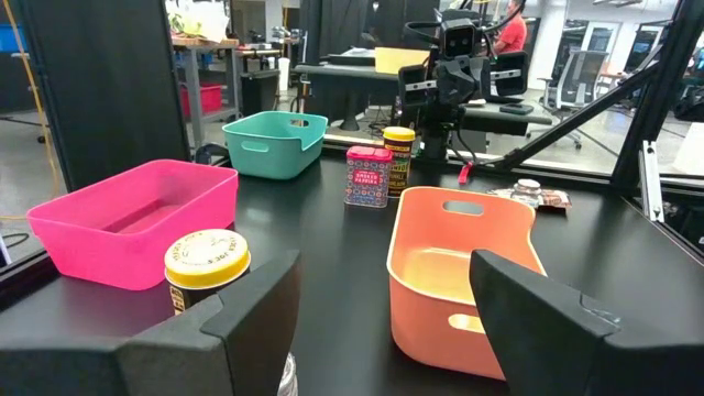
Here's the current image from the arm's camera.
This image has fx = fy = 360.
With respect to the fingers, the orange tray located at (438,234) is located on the right.
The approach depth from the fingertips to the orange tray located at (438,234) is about 294 mm.
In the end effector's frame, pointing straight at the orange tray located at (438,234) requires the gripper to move down.
